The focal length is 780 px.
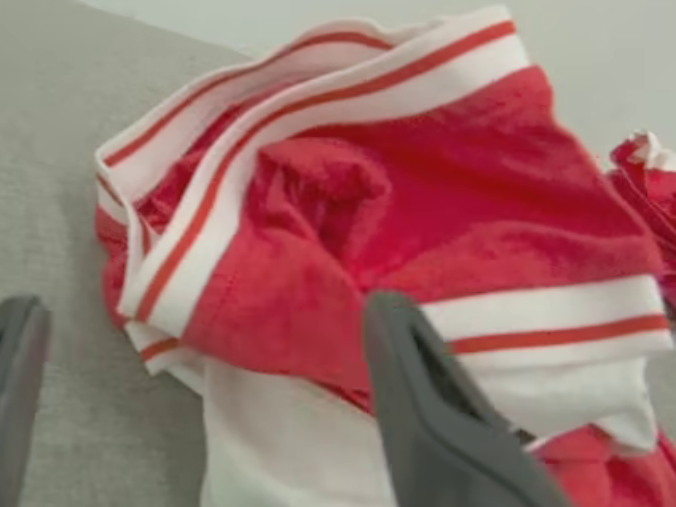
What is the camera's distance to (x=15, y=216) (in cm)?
22.5

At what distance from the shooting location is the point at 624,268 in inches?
6.99

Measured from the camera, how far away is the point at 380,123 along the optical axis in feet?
0.618

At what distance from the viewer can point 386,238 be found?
188mm

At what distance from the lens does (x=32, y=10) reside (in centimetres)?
35.0

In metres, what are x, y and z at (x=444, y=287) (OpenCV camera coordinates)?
(0.022, 0.007, 0.179)

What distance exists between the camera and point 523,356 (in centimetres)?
17.5

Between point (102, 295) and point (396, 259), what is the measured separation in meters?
0.090

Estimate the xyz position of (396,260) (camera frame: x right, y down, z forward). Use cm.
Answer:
(1.2, 0.1, 18.5)

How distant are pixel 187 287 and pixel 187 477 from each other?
0.056 metres

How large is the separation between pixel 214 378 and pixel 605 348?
0.087m

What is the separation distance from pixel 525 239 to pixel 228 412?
78mm

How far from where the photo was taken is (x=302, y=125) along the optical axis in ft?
0.637

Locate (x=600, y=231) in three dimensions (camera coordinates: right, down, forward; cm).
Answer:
(5.4, -0.5, 18.1)

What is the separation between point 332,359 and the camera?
17.4 centimetres

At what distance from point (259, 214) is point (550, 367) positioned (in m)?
0.071

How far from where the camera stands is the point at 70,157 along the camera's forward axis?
10.43 inches

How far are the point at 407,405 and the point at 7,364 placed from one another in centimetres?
4.3
